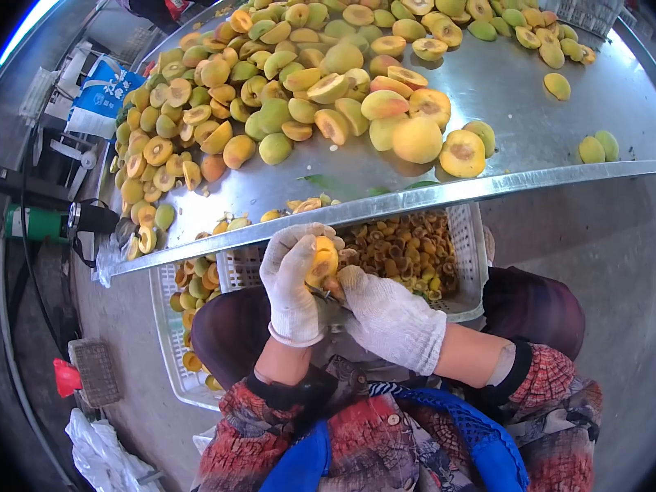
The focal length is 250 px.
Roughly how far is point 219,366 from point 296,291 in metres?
0.23

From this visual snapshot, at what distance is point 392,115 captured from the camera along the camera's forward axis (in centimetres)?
28.4

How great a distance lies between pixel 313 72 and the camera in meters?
0.32

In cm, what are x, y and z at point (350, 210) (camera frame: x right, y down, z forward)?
(2.8, -4.3, 30.4)

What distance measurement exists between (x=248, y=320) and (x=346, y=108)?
1.177ft

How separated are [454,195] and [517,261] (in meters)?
0.54

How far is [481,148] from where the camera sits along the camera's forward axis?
273mm

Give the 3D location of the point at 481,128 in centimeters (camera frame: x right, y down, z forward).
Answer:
(21.9, -16.9, 28.2)

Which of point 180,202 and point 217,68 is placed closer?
point 217,68

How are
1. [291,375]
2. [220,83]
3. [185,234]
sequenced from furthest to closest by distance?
[185,234] → [220,83] → [291,375]

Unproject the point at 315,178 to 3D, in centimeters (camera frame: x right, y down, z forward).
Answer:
(-1.9, -10.5, 38.0)

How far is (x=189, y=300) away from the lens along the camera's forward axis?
0.69m

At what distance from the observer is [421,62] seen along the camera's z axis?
34.7cm

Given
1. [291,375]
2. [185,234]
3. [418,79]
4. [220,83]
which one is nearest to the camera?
[291,375]

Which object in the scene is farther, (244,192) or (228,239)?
(244,192)

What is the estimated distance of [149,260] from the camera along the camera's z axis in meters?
0.42

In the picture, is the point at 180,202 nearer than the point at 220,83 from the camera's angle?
No

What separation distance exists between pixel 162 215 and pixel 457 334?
577mm

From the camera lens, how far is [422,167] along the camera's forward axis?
33.1 cm

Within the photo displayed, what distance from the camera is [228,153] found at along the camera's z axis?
0.41m

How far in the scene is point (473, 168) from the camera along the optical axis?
281 mm

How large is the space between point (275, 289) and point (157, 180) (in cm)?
46.4

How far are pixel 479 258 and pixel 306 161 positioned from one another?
35.1 cm
